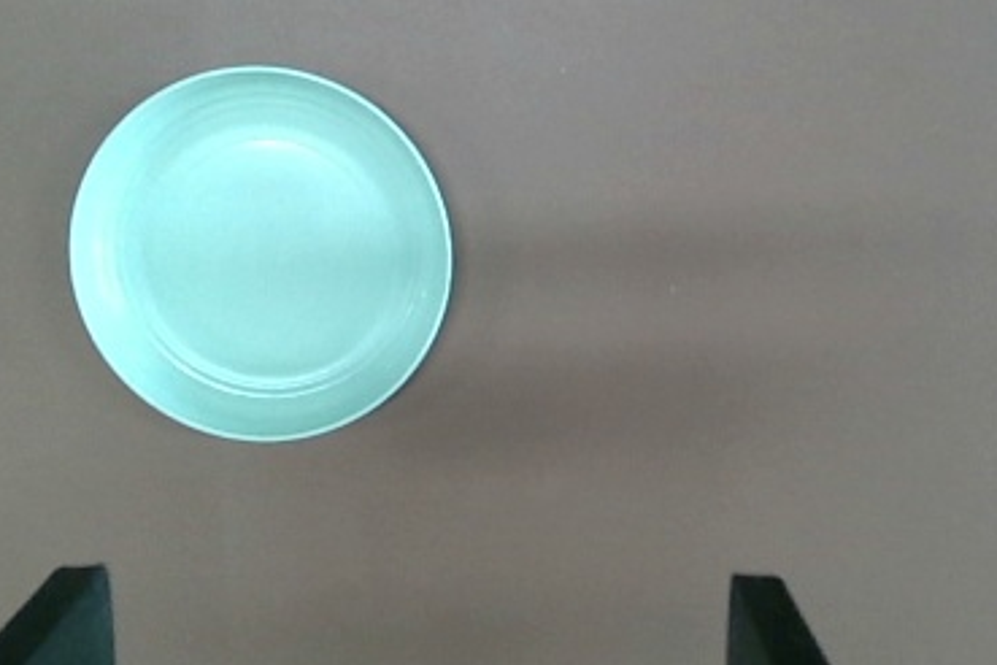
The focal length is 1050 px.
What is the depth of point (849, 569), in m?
0.595
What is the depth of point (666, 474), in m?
0.587
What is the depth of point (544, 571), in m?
0.595
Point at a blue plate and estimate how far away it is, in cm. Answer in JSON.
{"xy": [260, 223], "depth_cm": 56.2}
